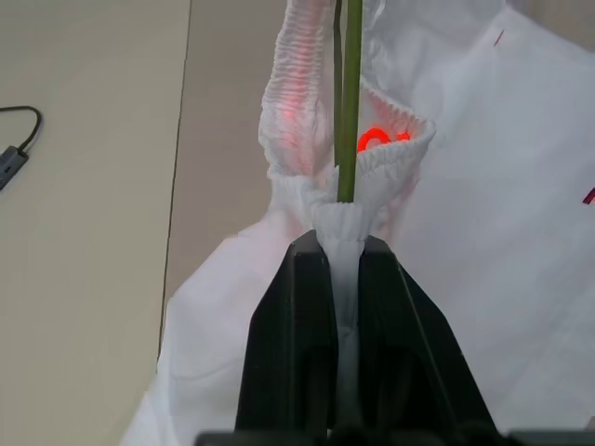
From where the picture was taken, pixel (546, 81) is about 234 mm away.
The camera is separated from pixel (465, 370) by 62 mm.
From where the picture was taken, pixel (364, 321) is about 66 mm away.
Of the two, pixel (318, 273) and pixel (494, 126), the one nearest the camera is pixel (318, 273).
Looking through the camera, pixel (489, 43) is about 256 mm away.
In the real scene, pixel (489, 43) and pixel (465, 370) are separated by 272 mm, point to point.
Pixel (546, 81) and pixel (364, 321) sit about 253 mm from each other.
